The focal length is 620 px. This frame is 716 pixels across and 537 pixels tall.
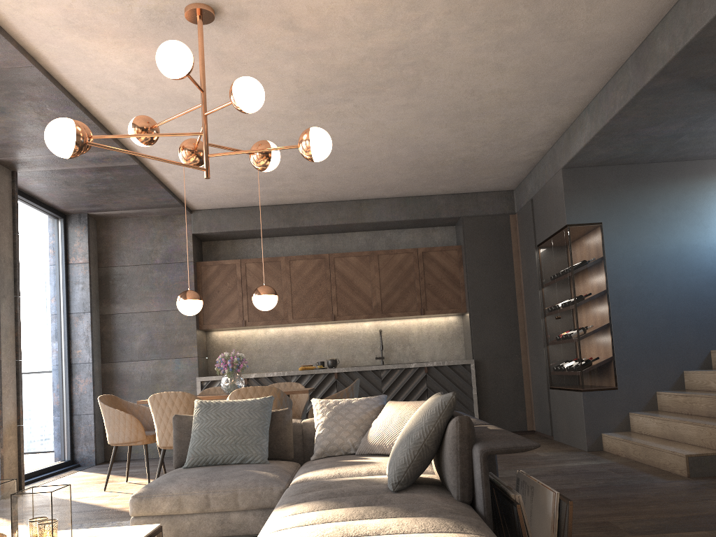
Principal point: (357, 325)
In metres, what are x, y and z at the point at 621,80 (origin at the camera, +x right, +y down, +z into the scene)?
(1.99, -1.85, 4.65)

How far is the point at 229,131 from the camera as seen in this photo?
17.7 feet

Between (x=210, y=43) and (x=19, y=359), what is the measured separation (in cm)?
353

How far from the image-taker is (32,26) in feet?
12.0

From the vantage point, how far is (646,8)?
3883 millimetres

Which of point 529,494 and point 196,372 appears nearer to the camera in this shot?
point 529,494

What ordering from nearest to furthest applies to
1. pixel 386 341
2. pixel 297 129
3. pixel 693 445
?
pixel 693 445
pixel 297 129
pixel 386 341

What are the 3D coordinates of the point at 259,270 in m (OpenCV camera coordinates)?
(-1.25, -0.70, 7.87)

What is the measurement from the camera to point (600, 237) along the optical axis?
602 cm

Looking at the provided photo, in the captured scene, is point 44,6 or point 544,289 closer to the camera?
point 44,6

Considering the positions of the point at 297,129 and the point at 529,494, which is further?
the point at 297,129

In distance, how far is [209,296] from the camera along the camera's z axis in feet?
25.7

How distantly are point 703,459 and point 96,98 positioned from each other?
514 cm

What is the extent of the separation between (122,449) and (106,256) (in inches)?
94.6

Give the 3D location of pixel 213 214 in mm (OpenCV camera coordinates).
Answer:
(-1819, -1396, 7778)

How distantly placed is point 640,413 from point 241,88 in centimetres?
455

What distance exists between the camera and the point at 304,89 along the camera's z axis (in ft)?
15.4

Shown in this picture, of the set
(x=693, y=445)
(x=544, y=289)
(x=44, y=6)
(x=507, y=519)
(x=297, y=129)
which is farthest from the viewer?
(x=544, y=289)

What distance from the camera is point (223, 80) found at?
14.6 feet

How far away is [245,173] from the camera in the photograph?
6.53 m

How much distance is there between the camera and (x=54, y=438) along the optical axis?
22.7 ft

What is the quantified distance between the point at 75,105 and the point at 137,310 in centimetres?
346

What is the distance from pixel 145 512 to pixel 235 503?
479 millimetres
